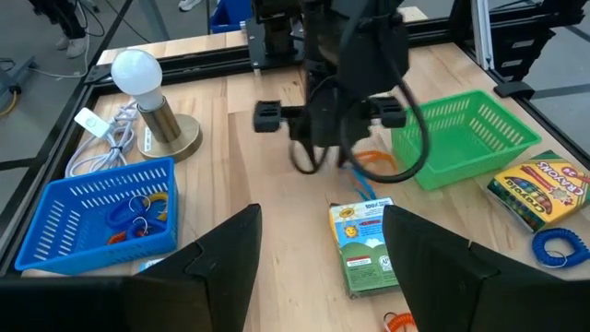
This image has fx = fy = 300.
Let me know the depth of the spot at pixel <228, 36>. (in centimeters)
I'd say 67.7 cm.
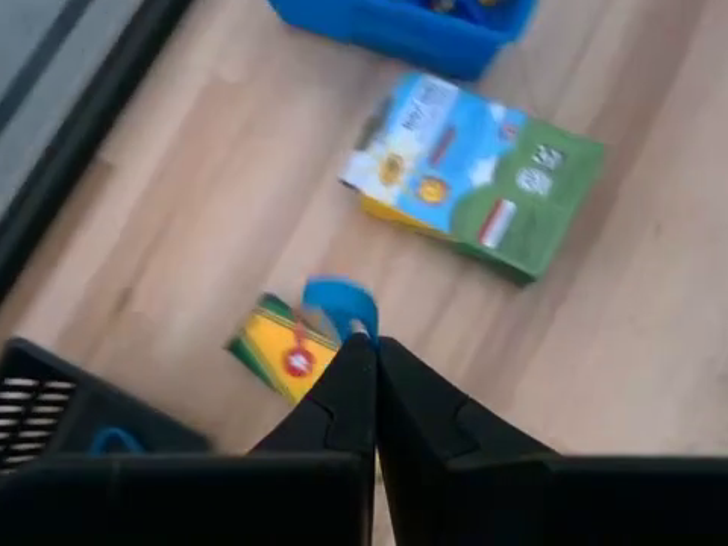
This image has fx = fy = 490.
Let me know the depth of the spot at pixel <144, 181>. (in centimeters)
I'd say 28.1 cm.
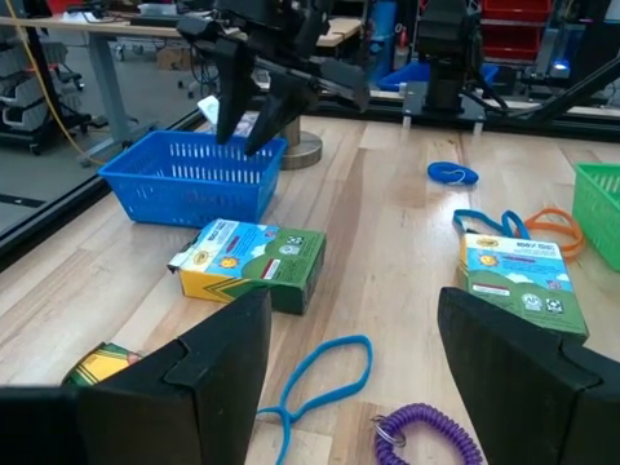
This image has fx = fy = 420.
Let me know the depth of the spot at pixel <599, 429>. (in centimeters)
I'd say 5.3 cm.
